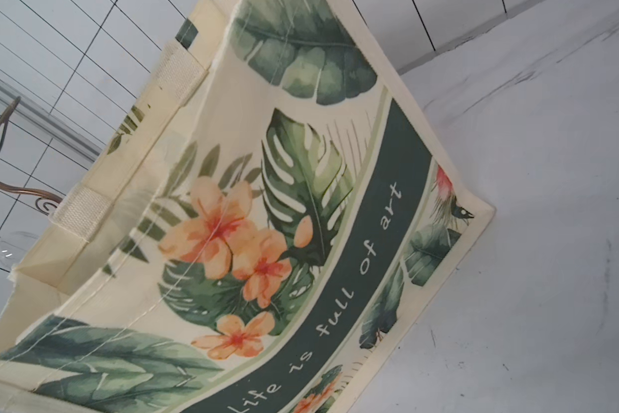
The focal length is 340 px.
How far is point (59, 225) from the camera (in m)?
0.275
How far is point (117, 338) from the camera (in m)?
0.158
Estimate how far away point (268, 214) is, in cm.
17.9
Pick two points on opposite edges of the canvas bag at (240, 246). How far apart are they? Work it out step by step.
True size ≈ 30.9 cm
Edges: (103, 153), (392, 350)
Size in the image = √((392 − 103)² + (350 − 153)²) = 350 px
